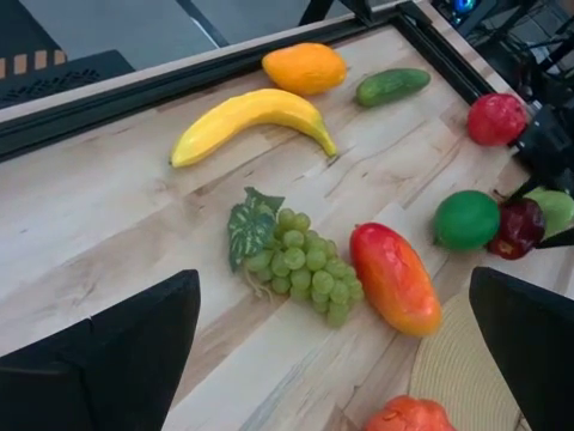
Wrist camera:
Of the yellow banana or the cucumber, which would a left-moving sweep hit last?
The yellow banana.
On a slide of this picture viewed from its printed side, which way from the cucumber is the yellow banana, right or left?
Left.
